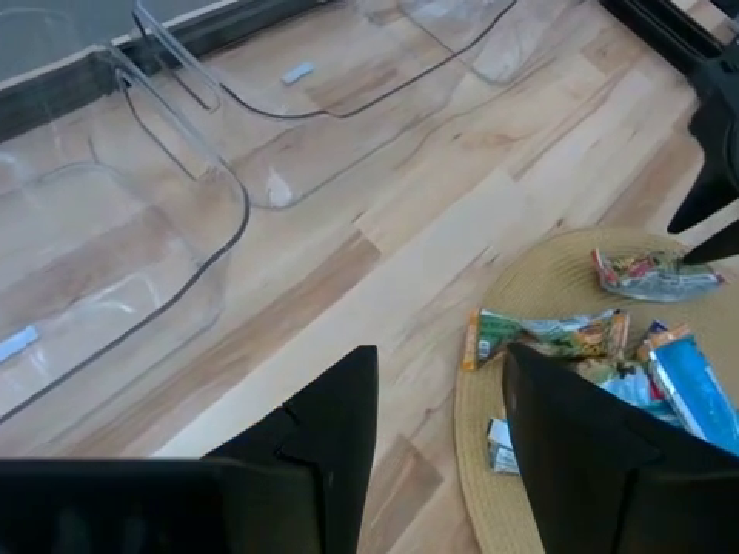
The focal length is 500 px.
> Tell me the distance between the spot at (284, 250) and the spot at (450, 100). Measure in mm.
225mm.
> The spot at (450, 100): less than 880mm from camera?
Yes.
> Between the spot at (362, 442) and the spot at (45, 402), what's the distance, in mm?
267mm.
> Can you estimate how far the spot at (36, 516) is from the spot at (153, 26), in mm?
449mm.
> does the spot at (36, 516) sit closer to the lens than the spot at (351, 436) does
Yes.
